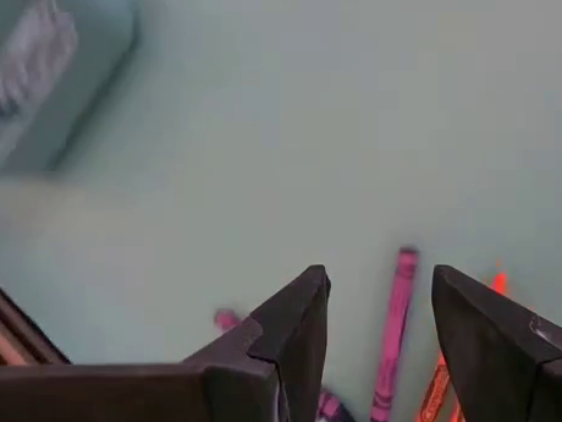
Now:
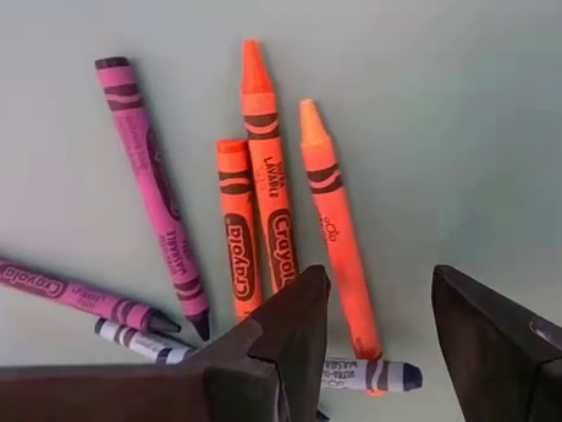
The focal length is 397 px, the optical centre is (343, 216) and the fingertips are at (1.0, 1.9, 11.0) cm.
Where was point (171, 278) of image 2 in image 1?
[376, 388]
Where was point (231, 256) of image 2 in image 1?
[432, 391]
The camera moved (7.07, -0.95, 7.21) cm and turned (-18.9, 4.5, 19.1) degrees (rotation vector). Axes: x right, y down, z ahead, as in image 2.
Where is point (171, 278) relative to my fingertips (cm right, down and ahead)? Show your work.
Same point in image 1: (376, 388)
Lens distortion: small
With the camera's turn undone = (376, 388) rotated by (18.9, -4.5, -19.1) degrees = (373, 236)
Disparity in x = 373 - 171 = 202 px
Pixels from centre = 373 - 343 = 30 px
Depth = (focal length * move right - pixels from centre * move ahead) / disparity = (397 * 7.07 - 30 * 7.21) / 202 = (2806.79 - 216.3) / 202 = 2590.49 / 202 = 12.8 cm
Right of the camera = (x - centre x) * depth / focal length = (171 - 343) * 12.8 / 397 = -5.5 cm
Down from the camera = (y - centre y) * depth / focal length = (278 - 216) * 12.8 / 397 = 2.0 cm
Offset = (right, down, depth) - fingertips = (-5.5, 2.0, 12.8) - (1.0, 1.9, 11.0) = (-6.5, 0.1, 1.8) cm
Between the fingers? no
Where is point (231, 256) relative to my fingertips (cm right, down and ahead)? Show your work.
Same point in image 1: (432, 391)
Lens distortion: small
With the camera's turn undone = (432, 391) rotated by (18.9, -4.5, -19.1) degrees = (422, 221)
Disparity in x = 422 - 231 = 191 px
Pixels from centre = 422 - 343 = 79 px
Depth = (focal length * move right - pixels from centre * move ahead) / disparity = (397 * 7.07 - 79 * 7.21) / 191 = (2806.79 - 569.59) / 191 = 2237.2 / 191 = 11.7 cm
Right of the camera = (x - centre x) * depth / focal length = (231 - 343) * 11.7 / 397 = -3.3 cm
Down from the camera = (y - centre y) * depth / focal length = (256 - 216) * 11.7 / 397 = 1.2 cm
Offset = (right, down, depth) - fingertips = (-3.3, 1.2, 11.7) - (1.0, 1.9, 11.0) = (-4.3, -0.7, 0.7) cm
Between the fingers? maybe
